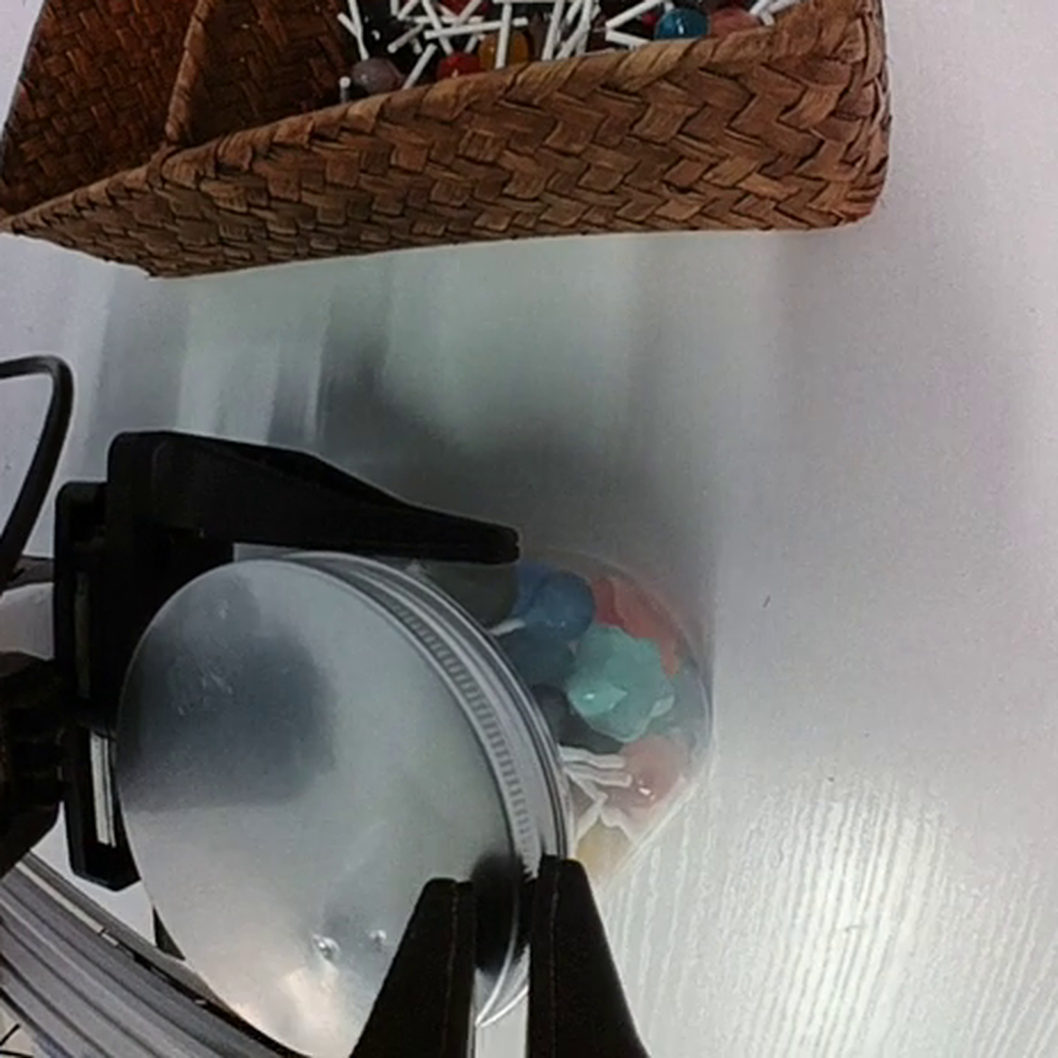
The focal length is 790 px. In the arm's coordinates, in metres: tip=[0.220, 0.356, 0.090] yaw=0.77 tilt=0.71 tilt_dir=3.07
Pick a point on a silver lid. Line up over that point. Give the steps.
Silver lid: at (314, 798)
Where the gripper would land: (648, 770)
Error right in the image ≈ -0.027 m
Error up in the image ≈ 0.011 m (measured parallel to the ground, though from here the point appears below the landing spot)
Image right, in the arm's axes = (cos(yaw), sin(yaw)) = (cos(0.77), sin(0.77)) = (0.718, 0.696)
Image up, in the arm's axes = (-sin(yaw), cos(yaw)) = (-0.696, 0.718)
Move = error right × image right + error up × image up = -0.027 × (0.718, 0.696) + 0.011 × (-0.696, 0.718) = (-0.027, -0.011) m
Goal = tip + move = (0.220, 0.356) + (-0.027, -0.011) = (0.193, 0.345) m
Length of the move = √((-0.027)² + (-0.011)²) = 0.029 m
Already lined up (within 0.02 m)? 0.029 ≥ 0.02, so no
